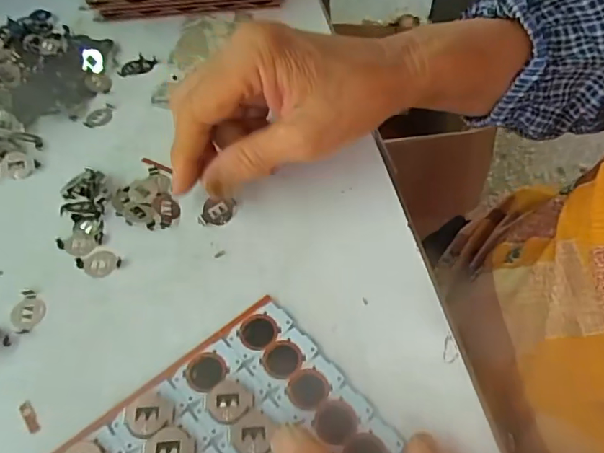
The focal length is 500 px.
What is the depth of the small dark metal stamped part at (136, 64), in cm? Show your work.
Edges: (124, 77), (154, 56)
Real size ≈ 2.7 cm
Apparent size = √((154 − 124)² + (77 − 56)²) = 37 px
Depth = focal length × real size / apparent size = 500 × 2.7 / 37 = 36.5 cm
